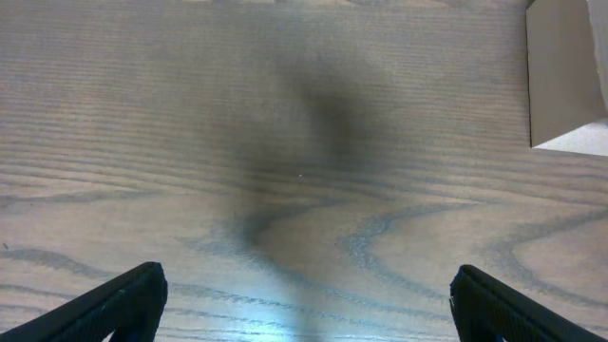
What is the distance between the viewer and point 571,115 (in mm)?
211

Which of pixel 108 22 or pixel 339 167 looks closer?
pixel 339 167

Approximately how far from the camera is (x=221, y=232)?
9.37 inches

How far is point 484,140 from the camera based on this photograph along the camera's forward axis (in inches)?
9.90

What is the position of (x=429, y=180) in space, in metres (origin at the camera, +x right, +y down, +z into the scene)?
(0.098, 0.008, 0.244)

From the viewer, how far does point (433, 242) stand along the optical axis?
0.766 ft

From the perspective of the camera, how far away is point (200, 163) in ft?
0.822

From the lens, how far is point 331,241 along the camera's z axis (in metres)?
0.235

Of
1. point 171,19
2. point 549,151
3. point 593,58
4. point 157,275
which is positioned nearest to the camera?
point 157,275

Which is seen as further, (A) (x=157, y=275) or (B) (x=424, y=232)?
(B) (x=424, y=232)

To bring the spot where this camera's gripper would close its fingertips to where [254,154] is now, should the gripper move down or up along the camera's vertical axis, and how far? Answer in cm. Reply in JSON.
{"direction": "up", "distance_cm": 4.8}

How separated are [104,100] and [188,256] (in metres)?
0.156

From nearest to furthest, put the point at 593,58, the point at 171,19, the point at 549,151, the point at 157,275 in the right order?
the point at 157,275 < the point at 593,58 < the point at 549,151 < the point at 171,19

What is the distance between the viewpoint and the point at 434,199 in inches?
9.49

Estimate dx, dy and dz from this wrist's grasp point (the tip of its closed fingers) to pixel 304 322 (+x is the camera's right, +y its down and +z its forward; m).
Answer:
(-0.001, 0.076, 0.127)

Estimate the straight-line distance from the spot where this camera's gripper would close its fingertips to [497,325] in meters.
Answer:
0.052

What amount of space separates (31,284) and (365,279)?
25.1 cm

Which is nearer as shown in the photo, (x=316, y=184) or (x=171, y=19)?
(x=316, y=184)

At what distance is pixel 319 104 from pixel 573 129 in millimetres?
181

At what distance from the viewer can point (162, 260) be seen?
0.234 m

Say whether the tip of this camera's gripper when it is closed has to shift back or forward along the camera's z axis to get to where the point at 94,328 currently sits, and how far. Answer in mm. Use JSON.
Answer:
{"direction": "back", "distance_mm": 29}

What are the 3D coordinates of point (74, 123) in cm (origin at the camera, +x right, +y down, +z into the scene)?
(-19.8, -4.1, 26.1)

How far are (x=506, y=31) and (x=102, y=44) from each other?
1.204 ft

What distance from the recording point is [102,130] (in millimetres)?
259

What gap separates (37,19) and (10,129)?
11.0 centimetres

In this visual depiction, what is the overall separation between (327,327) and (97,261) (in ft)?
0.594

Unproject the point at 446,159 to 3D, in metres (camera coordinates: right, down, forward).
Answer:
(0.113, -0.010, 0.248)
